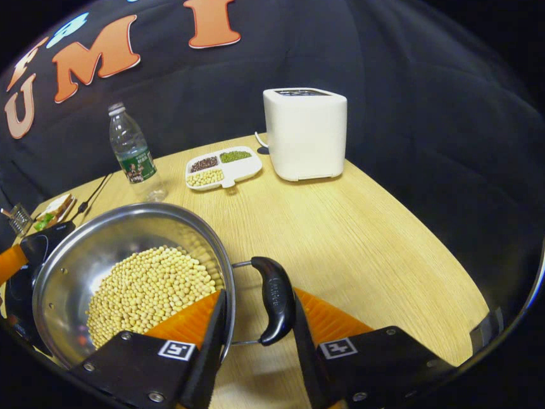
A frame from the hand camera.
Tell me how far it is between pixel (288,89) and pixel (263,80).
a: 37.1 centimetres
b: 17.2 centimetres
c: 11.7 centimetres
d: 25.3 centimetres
d
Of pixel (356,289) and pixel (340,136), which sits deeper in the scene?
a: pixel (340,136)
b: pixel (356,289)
a
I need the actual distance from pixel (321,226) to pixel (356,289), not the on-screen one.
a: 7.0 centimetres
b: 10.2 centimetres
b
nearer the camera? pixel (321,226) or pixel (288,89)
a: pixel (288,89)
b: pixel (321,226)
b
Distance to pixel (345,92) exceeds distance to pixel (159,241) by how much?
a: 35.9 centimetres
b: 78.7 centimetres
a
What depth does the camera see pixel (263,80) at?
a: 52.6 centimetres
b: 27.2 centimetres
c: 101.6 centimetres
a
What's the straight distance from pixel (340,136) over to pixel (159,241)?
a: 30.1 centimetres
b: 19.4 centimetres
a
